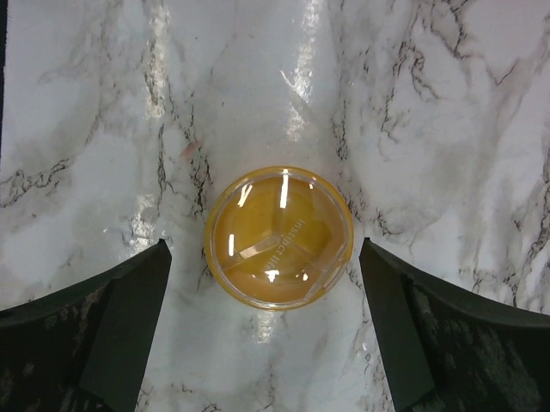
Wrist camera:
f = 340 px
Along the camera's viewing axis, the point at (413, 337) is 9.3cm out.
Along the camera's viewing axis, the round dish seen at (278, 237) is 17.8cm out.
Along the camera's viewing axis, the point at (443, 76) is 18.1cm out.
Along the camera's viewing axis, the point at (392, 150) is 18.5cm out.
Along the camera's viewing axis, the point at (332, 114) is 17.9cm out.
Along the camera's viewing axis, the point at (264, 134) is 17.7cm out.
